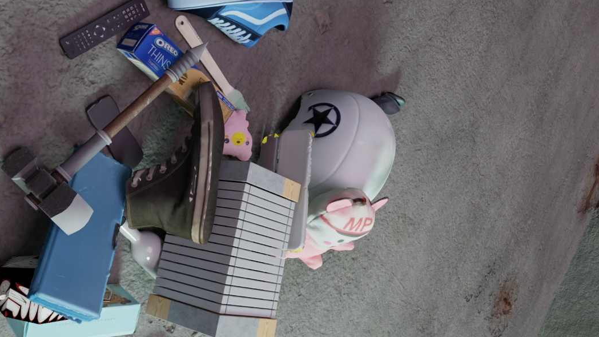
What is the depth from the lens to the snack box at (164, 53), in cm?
80.1
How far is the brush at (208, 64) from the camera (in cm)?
86.6
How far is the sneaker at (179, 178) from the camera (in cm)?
75.8
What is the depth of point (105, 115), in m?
0.776
